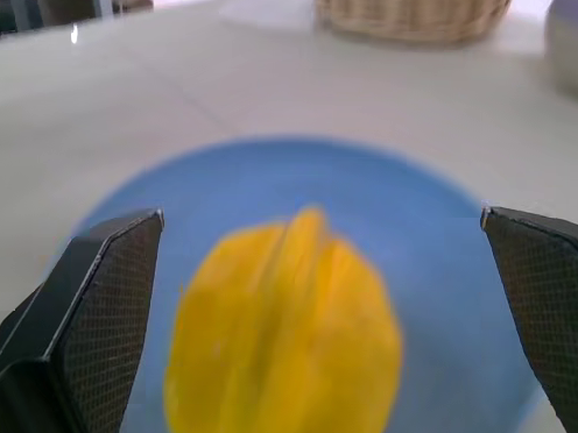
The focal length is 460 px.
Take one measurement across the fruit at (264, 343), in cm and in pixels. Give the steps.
True span ≈ 7.3 cm
Endpoints: (173, 343), (401, 343)
Apparent span = 401 − 173 = 228 px
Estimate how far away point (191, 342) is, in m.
0.13
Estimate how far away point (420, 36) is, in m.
0.46
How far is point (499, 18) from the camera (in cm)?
46.1
